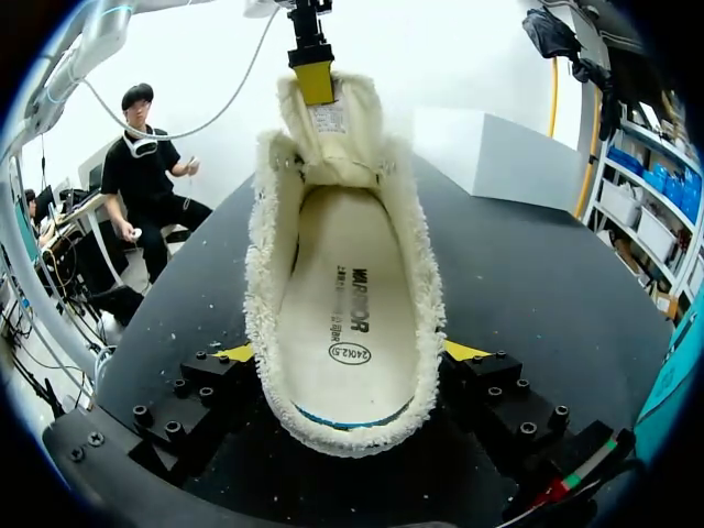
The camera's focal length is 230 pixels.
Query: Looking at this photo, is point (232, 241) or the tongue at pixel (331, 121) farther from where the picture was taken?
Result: Point (232, 241).
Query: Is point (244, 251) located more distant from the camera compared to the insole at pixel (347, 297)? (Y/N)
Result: Y.
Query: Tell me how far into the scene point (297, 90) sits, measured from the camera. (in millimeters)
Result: 119 mm.
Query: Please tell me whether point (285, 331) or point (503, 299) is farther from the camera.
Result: Point (503, 299).
